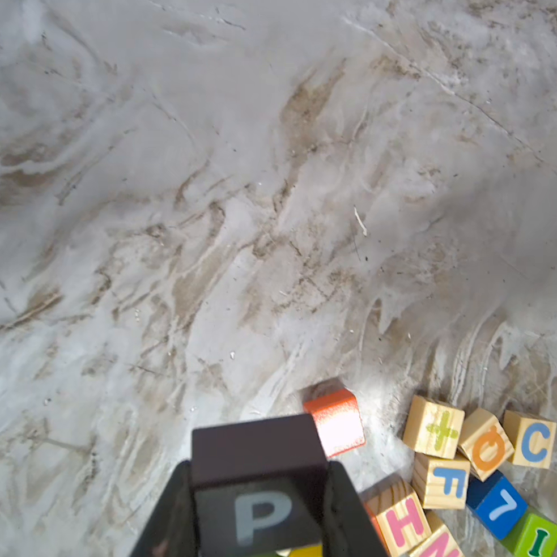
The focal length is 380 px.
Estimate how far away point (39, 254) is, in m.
0.206
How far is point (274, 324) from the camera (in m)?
0.232
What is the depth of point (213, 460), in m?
0.086
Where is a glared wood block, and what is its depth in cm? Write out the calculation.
Location: (530, 432)
Edge pixels: (522, 465), (531, 417)
Span in pixels = sqrt((531 - 522)**2 + (465 - 417)**2) = 49 px
Actual span ~ 3.1 cm
Distance = focal length * actual span / span in pixels = 380 * 3.1 / 49 = 24.0 cm
